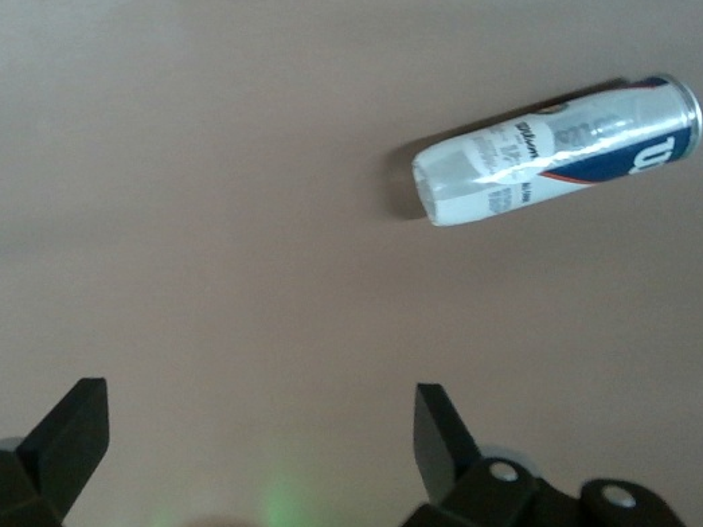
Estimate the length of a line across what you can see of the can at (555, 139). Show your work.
Physical size ~ 7.1 cm
Edge pixels: (546, 108), (571, 191)
Size in pixels = sqrt((571 - 546)**2 + (191 - 108)**2) = 87 px
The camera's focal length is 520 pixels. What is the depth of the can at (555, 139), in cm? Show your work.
Depth = focal length * physical size / size in pixels = 520 * 7.1 / 87 = 42.4 cm
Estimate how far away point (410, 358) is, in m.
0.56
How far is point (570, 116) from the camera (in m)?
0.42
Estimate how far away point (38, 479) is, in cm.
11.4
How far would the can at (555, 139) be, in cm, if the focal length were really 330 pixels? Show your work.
Depth = focal length * physical size / size in pixels = 330 * 7.1 / 87 = 26.9 cm
